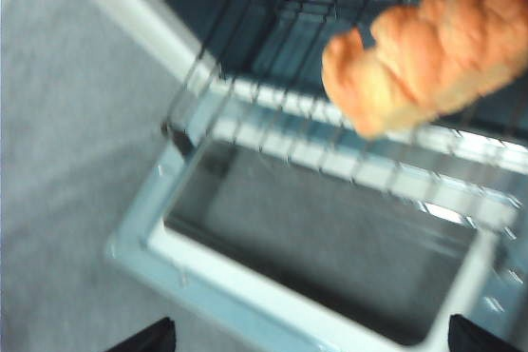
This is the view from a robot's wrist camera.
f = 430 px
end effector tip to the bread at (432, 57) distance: 14.2 cm
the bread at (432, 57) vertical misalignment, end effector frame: 7.3 cm up
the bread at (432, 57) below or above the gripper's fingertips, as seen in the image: above
